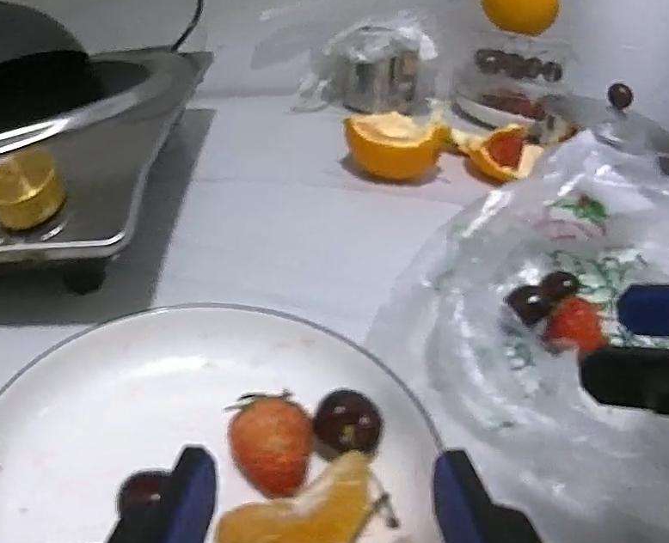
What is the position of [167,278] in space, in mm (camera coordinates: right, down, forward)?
(-103, 3, 315)

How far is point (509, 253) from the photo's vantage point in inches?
12.20

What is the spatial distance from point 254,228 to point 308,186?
3.36 inches

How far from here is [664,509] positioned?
0.624ft

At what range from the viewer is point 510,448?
21.8 cm

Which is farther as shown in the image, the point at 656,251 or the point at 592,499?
the point at 656,251

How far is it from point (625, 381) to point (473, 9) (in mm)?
676

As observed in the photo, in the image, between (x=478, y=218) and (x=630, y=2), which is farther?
(x=630, y=2)

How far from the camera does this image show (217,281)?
31.6 centimetres

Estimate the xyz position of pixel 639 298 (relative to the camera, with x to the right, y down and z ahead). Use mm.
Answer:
(103, 7, 157)

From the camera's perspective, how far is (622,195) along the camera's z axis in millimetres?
311

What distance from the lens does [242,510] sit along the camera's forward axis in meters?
0.139

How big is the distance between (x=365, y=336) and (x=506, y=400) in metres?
0.083

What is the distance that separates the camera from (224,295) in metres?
0.304

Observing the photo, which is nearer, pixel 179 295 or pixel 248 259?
pixel 179 295

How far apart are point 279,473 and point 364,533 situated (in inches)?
1.48

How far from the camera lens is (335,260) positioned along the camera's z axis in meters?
0.343
